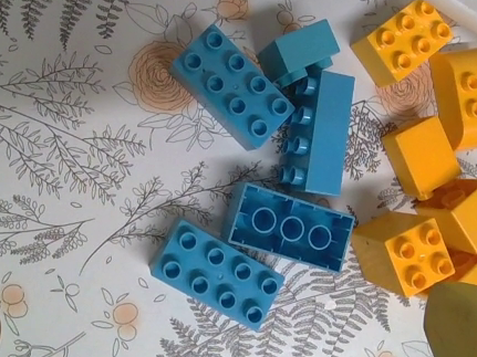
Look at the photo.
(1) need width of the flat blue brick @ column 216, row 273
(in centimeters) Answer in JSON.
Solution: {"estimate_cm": 3.2}
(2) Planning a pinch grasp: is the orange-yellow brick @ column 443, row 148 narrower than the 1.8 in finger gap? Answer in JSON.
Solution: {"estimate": true}
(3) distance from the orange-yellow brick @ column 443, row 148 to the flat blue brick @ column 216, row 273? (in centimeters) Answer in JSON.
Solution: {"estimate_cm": 15.1}
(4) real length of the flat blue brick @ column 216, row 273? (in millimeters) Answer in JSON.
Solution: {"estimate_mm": 63}
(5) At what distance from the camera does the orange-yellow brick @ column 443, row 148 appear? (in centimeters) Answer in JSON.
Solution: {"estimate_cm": 25.0}
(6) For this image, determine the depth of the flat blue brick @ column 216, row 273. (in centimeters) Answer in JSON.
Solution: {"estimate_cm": 21.8}
